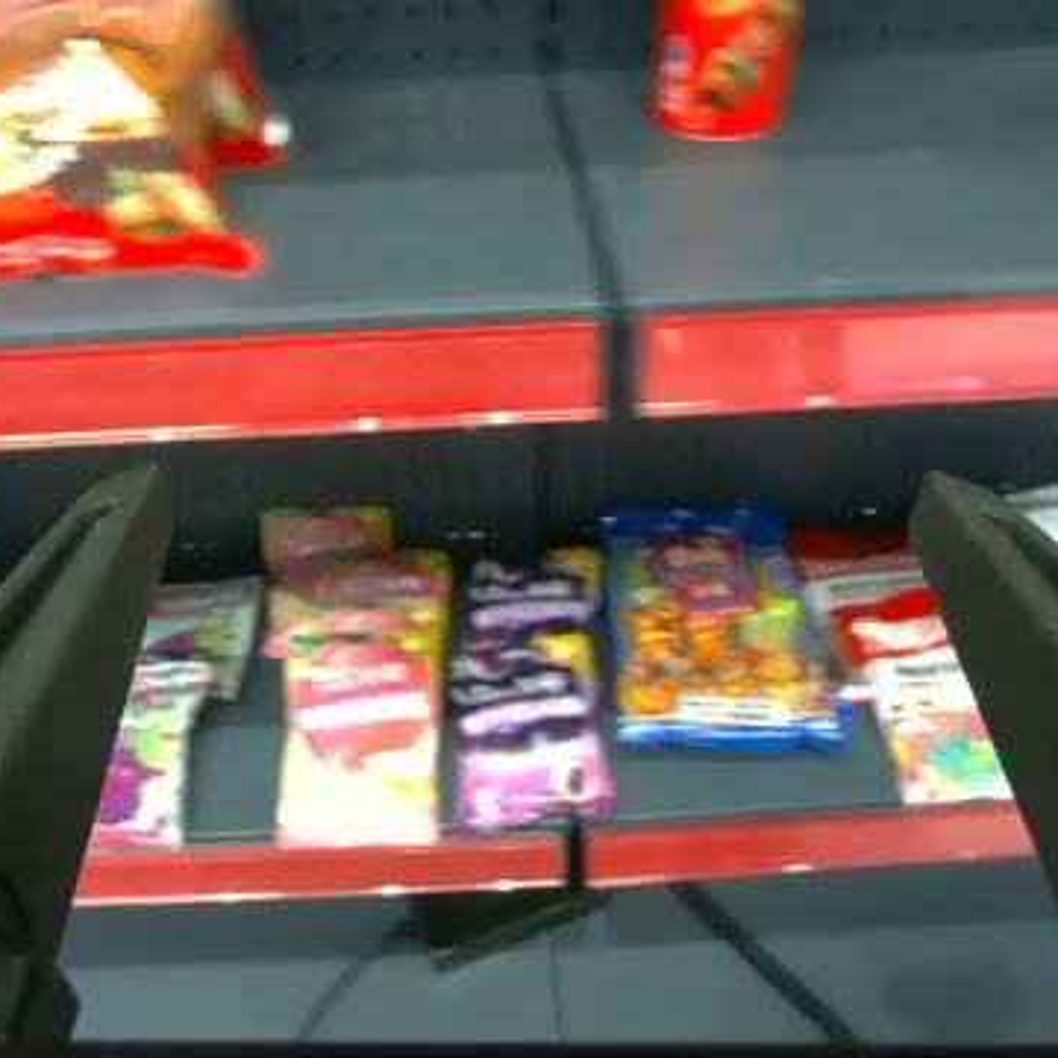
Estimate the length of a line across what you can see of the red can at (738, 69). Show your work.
Actual span: about 6.7 cm
Opposite edges: (659, 69), (792, 69)
Span in pixels = 792 - 659 = 133 px
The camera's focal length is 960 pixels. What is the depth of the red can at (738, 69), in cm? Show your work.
Distance from the camera = focal length * actual span / span in pixels = 960 * 6.7 / 133 = 48.4 cm
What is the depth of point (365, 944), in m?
0.991
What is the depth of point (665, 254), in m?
0.413
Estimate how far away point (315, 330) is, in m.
0.384
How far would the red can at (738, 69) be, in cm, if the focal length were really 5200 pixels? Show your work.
Distance from the camera = focal length * actual span / span in pixels = 5200 * 6.7 / 133 = 262.0 cm
